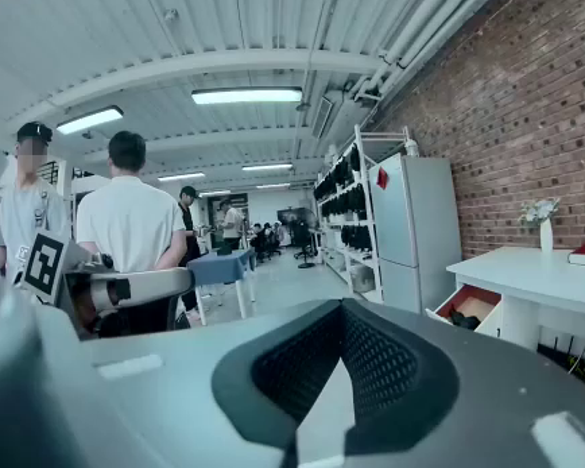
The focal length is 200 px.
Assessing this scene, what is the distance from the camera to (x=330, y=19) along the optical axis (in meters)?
1.256

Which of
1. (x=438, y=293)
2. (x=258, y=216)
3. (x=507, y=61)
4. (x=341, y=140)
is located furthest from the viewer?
(x=258, y=216)

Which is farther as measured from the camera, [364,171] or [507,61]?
[364,171]

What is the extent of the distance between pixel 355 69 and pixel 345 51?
25.1 cm

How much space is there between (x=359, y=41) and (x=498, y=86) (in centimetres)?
154.9

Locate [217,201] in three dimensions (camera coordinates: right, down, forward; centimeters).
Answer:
(-200.5, -81.3, 538.4)

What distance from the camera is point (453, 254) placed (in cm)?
134.2

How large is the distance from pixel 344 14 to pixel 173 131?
3.566 meters

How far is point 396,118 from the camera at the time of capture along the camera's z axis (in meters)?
2.048

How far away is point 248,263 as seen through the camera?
3105mm

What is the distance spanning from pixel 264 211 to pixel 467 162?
4619 millimetres

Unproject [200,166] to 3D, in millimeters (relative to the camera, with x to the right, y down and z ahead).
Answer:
(-2505, -1693, 5156)

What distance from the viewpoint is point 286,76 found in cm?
214.3

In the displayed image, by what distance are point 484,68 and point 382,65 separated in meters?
0.993

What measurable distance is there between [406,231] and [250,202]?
4.433m

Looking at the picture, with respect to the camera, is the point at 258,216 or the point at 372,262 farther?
the point at 258,216

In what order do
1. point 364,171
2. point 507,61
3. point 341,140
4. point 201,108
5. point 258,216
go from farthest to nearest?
point 258,216
point 341,140
point 201,108
point 364,171
point 507,61

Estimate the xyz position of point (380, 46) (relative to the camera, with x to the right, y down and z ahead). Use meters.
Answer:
(0.884, -2.085, 1.515)

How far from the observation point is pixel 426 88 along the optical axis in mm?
1396

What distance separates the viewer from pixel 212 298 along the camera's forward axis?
3445 millimetres

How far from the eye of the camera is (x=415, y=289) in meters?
1.324

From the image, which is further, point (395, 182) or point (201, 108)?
point (201, 108)

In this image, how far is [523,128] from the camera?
2.028 feet
